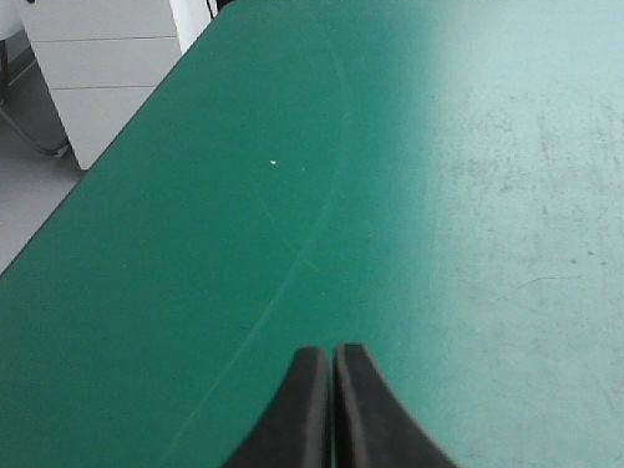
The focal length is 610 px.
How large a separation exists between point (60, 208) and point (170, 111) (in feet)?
0.486

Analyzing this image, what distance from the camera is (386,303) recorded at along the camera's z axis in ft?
1.199

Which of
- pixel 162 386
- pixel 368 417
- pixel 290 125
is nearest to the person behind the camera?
pixel 368 417

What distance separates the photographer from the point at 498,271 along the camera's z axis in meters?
0.375

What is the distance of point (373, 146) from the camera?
0.492 metres

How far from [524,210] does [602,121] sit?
13.5cm

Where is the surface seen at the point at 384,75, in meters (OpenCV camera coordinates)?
(0.068, -0.151, 0.581)

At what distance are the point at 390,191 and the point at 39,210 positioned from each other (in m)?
1.618

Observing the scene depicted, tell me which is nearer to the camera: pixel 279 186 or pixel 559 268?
pixel 559 268

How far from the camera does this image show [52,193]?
74.25 inches

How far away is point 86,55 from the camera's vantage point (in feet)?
5.181

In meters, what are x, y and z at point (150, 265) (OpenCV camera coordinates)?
(-0.107, 0.021, 0.411)

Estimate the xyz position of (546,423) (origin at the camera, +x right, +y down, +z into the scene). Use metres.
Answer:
(0.113, 0.092, 0.298)

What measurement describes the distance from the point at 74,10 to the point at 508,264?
4.704ft

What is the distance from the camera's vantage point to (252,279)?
1.283 feet

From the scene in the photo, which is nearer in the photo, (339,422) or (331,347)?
(339,422)

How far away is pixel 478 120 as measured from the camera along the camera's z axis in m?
0.506

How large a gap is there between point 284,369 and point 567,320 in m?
0.159

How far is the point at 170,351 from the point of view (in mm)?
354

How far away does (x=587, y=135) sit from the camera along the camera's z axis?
0.476 meters

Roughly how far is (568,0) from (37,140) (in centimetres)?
187.7

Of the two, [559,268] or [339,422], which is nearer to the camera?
[339,422]

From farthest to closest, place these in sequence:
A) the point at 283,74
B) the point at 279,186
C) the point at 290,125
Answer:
the point at 283,74 > the point at 290,125 > the point at 279,186
